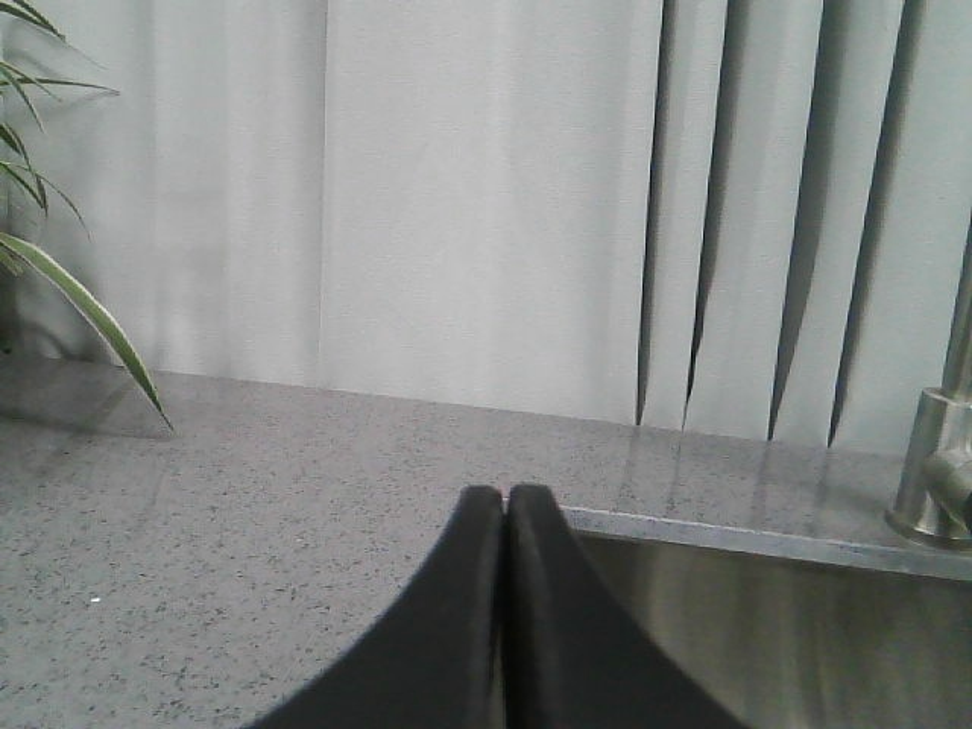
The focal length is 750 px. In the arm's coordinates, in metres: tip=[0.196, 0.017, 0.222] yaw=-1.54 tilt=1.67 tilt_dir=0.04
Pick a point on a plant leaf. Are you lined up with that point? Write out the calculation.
Plant leaf: pixel (76, 296)
Where the gripper would land, going straight down: below the image
Error right in the image ≈ -0.234 m
Error up in the image ≈ 0.357 m
Image right, in the arm's axes = (cos(yaw), sin(yaw)) = (cos(-1.54), sin(-1.54)) = (0.031, -1.000)
Image up, in the arm's axes = (-sin(yaw), cos(yaw)) = (1.000, 0.031)
Move = error right × image right + error up × image up = -0.234 × (0.031, -1.000) + 0.357 × (1.000, 0.031) = (0.350, 0.245) m
New position = tip + move = (0.196, 0.017) + (0.350, 0.245) = (0.546, 0.262) m
Length of the move = √(0.350² + 0.245²) = 0.427 m
Lined up (within 0.02 m)? 0.427 ≥ 0.02, so no
